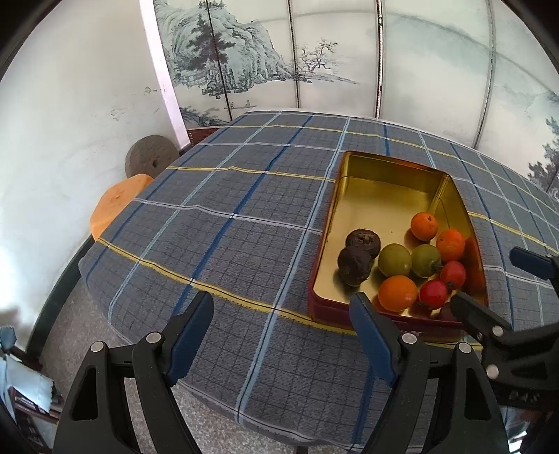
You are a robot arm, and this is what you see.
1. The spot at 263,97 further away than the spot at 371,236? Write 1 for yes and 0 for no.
1
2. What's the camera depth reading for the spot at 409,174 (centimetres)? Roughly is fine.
27
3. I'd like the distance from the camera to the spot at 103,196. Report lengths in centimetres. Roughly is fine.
71
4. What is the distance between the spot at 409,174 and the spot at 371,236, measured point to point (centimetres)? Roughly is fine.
15
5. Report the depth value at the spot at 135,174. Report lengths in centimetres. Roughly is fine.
119
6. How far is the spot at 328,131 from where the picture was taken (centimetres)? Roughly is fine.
45
